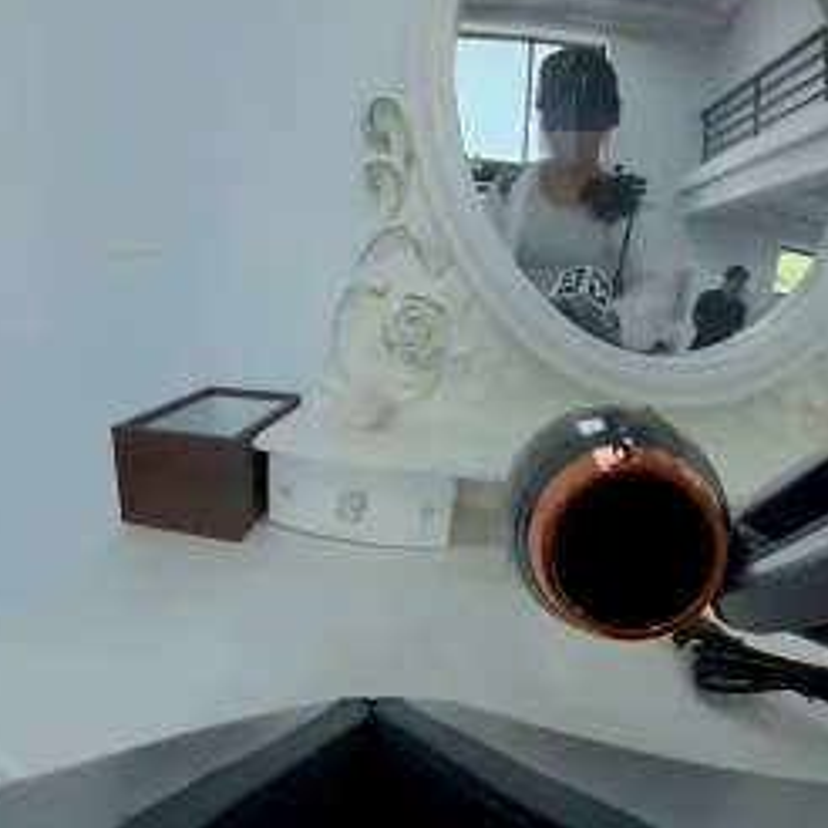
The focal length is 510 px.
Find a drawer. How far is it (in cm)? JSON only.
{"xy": [361, 506], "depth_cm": 44.2}
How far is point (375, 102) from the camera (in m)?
0.45
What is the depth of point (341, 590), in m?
0.39
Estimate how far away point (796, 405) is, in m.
0.45
